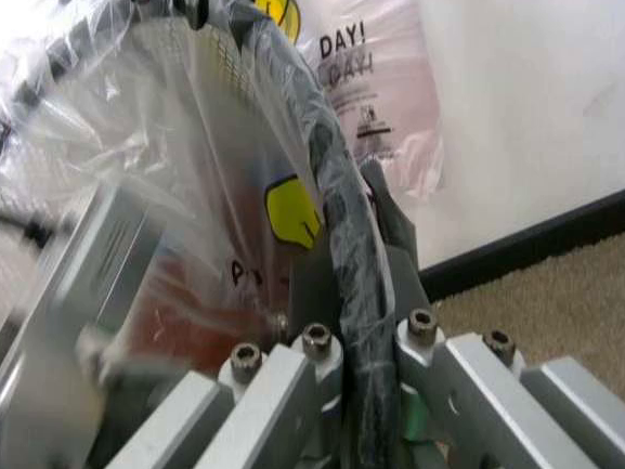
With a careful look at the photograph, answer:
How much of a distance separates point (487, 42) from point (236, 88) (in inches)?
12.69

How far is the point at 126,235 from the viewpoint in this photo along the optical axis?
13.0 cm

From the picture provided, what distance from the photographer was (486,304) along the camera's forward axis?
48.5 cm

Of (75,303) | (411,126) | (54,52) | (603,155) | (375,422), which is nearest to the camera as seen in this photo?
(375,422)

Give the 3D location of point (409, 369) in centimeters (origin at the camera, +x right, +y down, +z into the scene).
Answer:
(2.4, 2.5, 8.7)

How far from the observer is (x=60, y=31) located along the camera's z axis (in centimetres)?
13.8

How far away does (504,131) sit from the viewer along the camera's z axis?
40.4 cm

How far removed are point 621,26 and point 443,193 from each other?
0.663ft

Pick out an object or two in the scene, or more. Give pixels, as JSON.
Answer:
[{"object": "garbage bag", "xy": [165, 183]}]

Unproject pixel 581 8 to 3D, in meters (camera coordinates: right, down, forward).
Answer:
(0.260, -0.164, 0.346)

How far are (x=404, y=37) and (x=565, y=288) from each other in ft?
1.114

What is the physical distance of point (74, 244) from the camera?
0.121m

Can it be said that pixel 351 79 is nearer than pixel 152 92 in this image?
No

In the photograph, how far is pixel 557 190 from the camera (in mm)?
438

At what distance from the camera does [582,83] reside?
1.242 feet

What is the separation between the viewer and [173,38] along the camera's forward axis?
0.132 meters

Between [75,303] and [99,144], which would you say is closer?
[75,303]

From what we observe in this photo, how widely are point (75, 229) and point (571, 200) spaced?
1.715 ft
